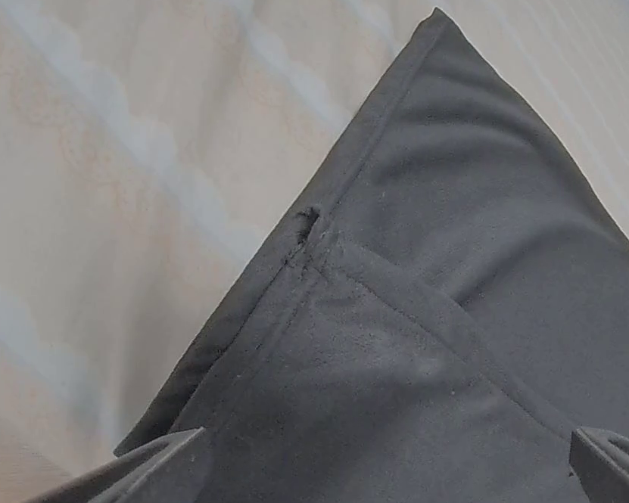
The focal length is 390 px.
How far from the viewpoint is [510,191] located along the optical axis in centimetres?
22.6

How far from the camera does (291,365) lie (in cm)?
14.1

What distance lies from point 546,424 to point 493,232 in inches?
4.77

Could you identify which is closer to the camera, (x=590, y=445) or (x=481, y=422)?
(x=590, y=445)

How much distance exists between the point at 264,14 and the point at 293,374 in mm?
162

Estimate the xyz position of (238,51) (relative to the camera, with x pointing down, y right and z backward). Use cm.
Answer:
(-8.7, -3.6, -16.3)

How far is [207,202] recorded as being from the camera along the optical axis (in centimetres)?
14.7

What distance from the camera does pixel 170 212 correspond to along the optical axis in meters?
0.139

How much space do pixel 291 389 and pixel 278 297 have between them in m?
0.034

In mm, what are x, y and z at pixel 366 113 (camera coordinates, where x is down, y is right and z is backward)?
(-69, 25, -188)

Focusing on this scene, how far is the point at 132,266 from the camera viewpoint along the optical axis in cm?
13.1

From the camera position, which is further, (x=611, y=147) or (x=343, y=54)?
(x=611, y=147)

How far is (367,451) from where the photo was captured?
5.69 inches

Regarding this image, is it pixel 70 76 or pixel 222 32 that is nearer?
pixel 70 76

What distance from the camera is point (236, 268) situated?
147mm

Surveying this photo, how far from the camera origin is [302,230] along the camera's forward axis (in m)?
0.157

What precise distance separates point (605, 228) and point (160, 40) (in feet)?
1.162

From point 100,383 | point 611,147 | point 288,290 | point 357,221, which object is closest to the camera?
point 100,383

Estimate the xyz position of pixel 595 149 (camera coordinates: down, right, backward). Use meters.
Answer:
(-0.105, 0.280, -0.325)

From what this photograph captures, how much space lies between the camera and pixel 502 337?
0.641ft

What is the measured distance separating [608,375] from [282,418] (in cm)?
26.9

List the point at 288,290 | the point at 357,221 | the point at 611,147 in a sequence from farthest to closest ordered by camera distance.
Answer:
the point at 611,147
the point at 357,221
the point at 288,290

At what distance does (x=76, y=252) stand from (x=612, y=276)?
0.369 meters
